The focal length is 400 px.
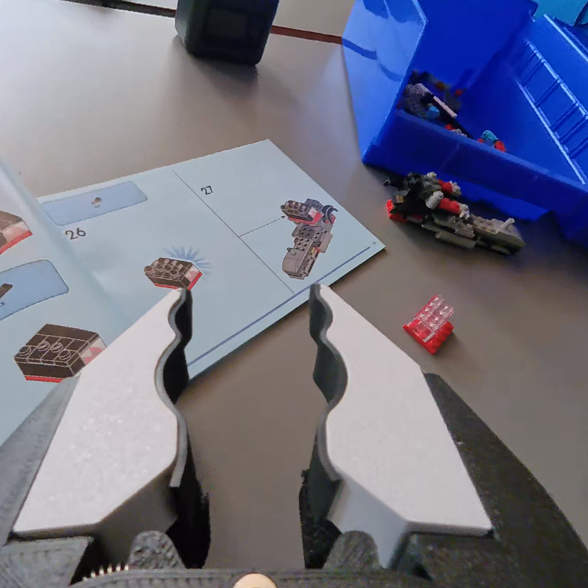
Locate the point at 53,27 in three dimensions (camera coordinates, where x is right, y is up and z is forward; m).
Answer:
(-0.184, 0.198, 0.304)

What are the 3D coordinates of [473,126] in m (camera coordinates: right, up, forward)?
(0.210, 0.195, 0.526)

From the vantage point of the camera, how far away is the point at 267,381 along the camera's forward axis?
0.190m

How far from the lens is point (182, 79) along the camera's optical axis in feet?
1.089

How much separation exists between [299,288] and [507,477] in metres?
0.172

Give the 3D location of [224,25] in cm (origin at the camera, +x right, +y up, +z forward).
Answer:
(-6.2, 22.1, 35.4)

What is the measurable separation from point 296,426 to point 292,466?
1.9 centimetres

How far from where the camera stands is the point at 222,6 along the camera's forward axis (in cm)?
34.3

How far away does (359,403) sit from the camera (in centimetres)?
8.5

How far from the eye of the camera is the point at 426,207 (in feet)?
1.043

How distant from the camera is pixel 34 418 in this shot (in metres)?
0.074

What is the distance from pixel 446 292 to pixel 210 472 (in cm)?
21.4

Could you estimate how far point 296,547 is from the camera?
0.486 ft

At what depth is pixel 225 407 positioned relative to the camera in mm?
173

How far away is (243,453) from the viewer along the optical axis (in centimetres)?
16.3
